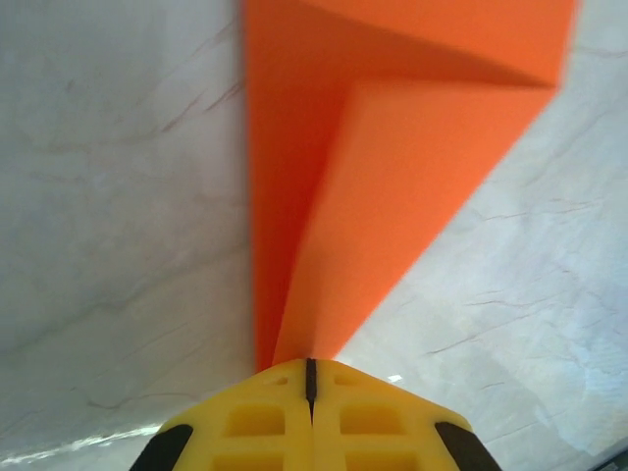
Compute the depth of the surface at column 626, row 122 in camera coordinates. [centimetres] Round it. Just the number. 14
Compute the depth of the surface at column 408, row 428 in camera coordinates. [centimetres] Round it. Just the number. 6
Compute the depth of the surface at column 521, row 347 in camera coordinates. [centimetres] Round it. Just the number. 17
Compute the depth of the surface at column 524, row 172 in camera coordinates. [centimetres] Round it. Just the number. 12
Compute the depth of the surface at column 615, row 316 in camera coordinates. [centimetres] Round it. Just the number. 22
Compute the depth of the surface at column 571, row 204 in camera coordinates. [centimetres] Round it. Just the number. 15
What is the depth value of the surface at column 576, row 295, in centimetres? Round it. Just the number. 18
